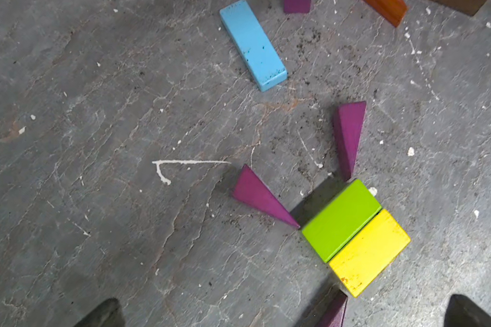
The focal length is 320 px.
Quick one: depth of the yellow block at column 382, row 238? I'd say 24.1 cm.
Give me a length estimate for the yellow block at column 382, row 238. I'd put the yellow block at column 382, row 238 at 5.8 cm.
